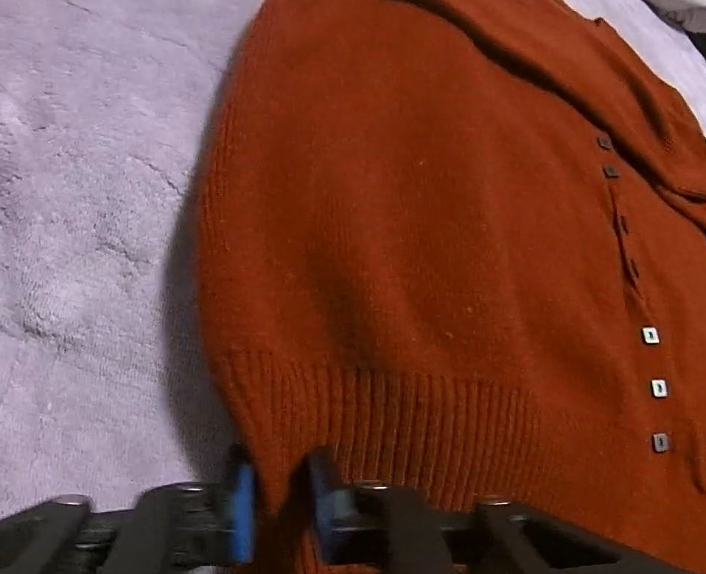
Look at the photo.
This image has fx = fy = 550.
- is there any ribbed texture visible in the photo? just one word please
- yes
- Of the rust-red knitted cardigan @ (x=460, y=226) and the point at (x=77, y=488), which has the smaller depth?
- the point at (x=77, y=488)
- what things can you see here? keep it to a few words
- rust-colored buttoned knitwear, pale fuzzy fabric, black gripper
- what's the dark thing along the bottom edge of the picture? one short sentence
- it's the black gripper, with a bit of blue on its jaws.
